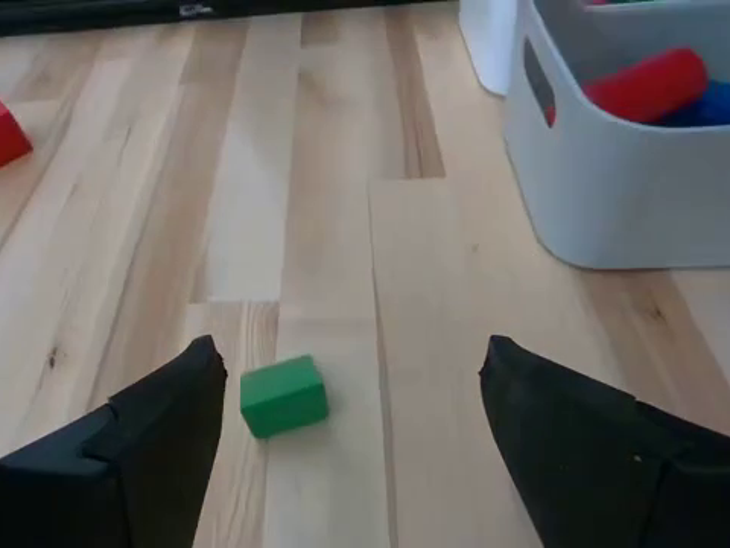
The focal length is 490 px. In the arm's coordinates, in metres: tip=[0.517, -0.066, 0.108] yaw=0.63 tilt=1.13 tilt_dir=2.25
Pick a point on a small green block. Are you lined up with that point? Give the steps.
Small green block: pixel (283, 395)
Going straight down, the gripper lands at: (357, 510)
Error right in the image ≈ -0.025 m
Error up in the image ≈ 0.032 m
Image right, in the arm's axes = (cos(yaw), sin(yaw)) = (cos(0.63), sin(0.63)) = (0.808, 0.589)
Image up, in the arm's axes = (-sin(yaw), cos(yaw)) = (-0.589, 0.808)
Move = error right * image right + error up * image up = -0.025 * (0.808, 0.589) + 0.032 * (-0.589, 0.808) = (-0.039, 0.011) m
New position = tip + move = (0.517, -0.066) + (-0.039, 0.011) = (0.478, -0.055) m
Distance to move = sqrt((-0.039)^2 + 0.011^2) = 0.041 m
Lined up (within 0.02 m)? 0.041 >= 0.02, so no
